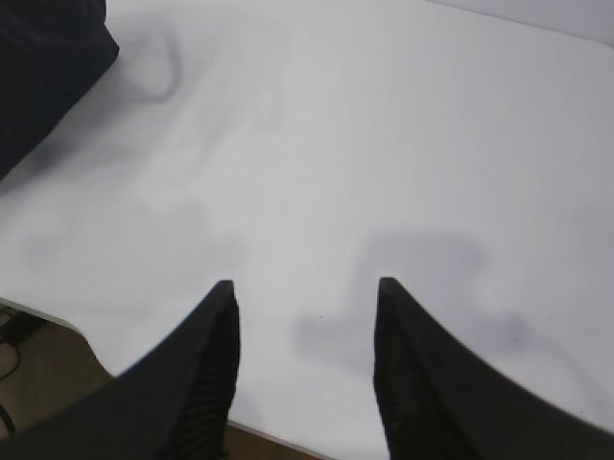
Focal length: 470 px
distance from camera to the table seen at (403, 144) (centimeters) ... 48.1
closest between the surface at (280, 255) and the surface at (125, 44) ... surface at (280, 255)
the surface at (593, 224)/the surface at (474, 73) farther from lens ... surface at (474, 73)
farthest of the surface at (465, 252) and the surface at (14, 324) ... surface at (14, 324)
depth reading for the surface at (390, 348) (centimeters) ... 9.9
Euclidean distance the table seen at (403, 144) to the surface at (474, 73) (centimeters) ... 15.5
